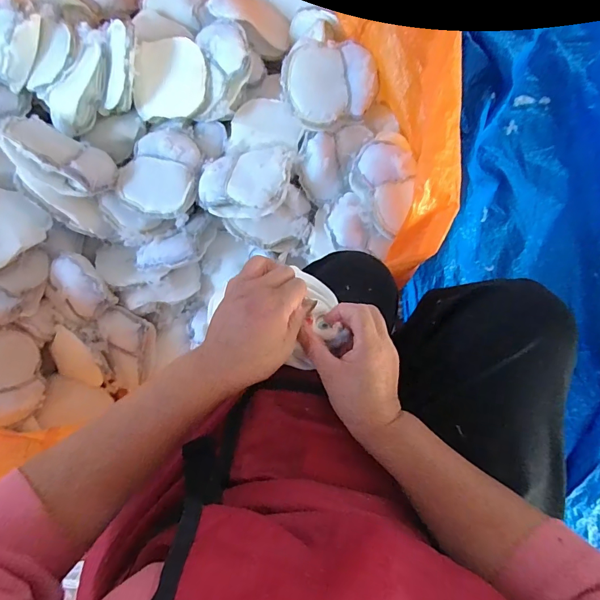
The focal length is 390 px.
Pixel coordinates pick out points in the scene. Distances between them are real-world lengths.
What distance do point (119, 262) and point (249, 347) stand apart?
1.807ft

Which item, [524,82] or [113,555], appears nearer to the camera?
[113,555]

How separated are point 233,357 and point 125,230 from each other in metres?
0.465

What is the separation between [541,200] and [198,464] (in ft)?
2.846

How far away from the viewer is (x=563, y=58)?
89.4 centimetres

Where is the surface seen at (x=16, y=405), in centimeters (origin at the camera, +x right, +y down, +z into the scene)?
(-48.9, 18.2, 67.3)

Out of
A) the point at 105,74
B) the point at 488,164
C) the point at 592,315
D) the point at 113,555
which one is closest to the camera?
the point at 113,555

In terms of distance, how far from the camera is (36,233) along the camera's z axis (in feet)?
2.187

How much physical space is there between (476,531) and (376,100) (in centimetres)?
69.9

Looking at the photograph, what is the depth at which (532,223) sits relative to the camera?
0.828m

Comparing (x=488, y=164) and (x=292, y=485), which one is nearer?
(x=292, y=485)

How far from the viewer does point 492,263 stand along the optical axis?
840 millimetres

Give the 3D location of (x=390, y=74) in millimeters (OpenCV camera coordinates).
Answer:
(159, -396, 685)

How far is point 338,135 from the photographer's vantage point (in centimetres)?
73.5

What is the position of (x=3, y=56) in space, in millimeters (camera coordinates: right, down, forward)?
(-509, -418, 670)

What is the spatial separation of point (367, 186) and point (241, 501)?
1.758ft

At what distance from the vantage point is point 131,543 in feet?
1.107

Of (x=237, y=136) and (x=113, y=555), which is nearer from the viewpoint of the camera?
(x=113, y=555)

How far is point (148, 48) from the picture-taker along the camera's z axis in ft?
2.345

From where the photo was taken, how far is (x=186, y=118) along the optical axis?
73.8cm

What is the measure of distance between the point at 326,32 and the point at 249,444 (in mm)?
733

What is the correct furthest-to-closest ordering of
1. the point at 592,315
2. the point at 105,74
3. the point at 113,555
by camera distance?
the point at 592,315 > the point at 105,74 > the point at 113,555

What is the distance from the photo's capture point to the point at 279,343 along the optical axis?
351 mm
